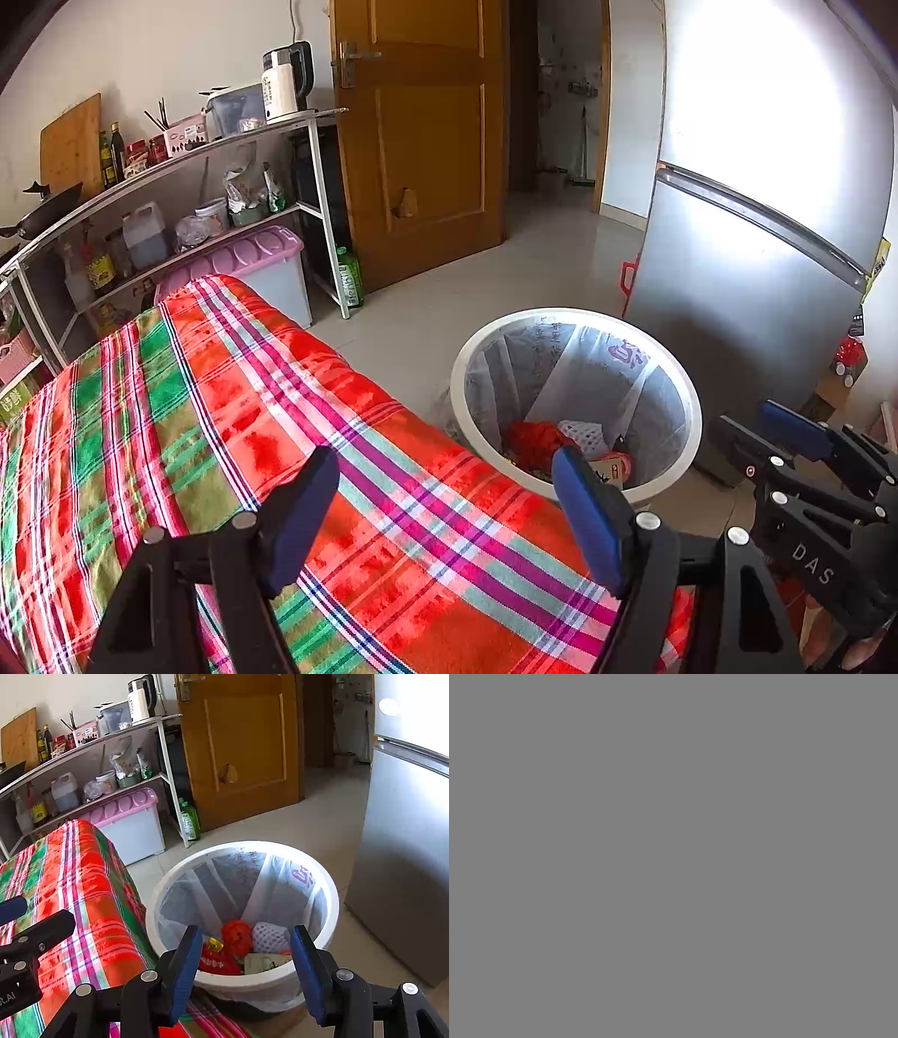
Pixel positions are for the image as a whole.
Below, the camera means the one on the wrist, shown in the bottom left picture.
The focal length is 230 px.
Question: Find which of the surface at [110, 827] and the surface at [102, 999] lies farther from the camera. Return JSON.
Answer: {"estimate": "surface at [110, 827]"}

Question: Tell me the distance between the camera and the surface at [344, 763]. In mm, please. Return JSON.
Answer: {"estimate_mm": 2550}

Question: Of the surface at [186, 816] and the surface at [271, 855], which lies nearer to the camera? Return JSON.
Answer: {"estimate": "surface at [271, 855]"}

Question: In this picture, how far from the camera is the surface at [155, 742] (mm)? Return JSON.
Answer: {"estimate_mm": 1292}

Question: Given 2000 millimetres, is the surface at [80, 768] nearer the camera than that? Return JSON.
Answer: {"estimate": true}

